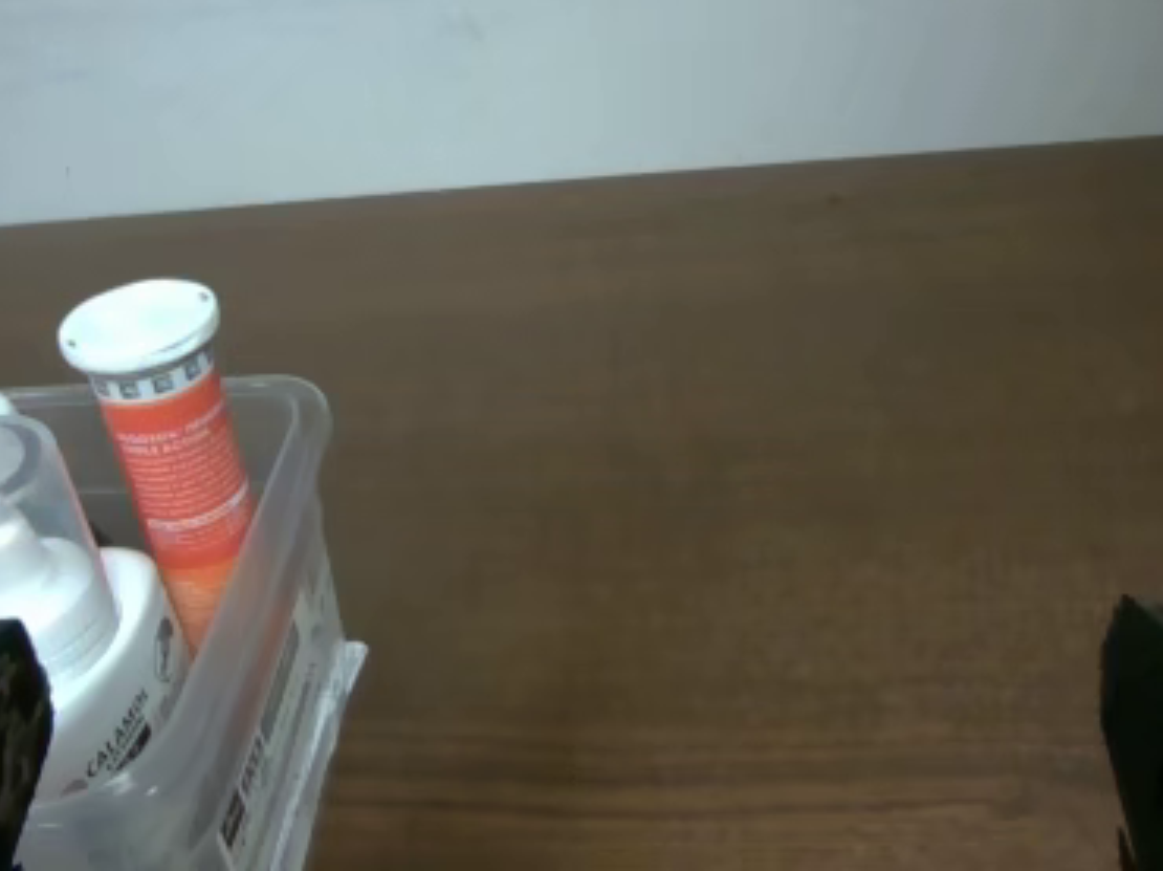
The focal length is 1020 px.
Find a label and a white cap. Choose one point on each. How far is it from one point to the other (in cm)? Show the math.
Label: pixel (168, 413), depth ~ 22.7 cm
White cap: pixel (139, 325), depth ~ 22.6 cm
Gap in the image plane ~ 2.1 cm
Depth gap = 22.7 - 22.6 = 0.1 cm
Straight-line distance = sqrt(gap in the image plane**2 + depth gap**2) = sqrt(2.1**2 + 0.1**2) = 2.1 cm
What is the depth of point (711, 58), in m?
0.586
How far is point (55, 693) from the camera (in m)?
0.089
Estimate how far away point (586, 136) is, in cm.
61.4
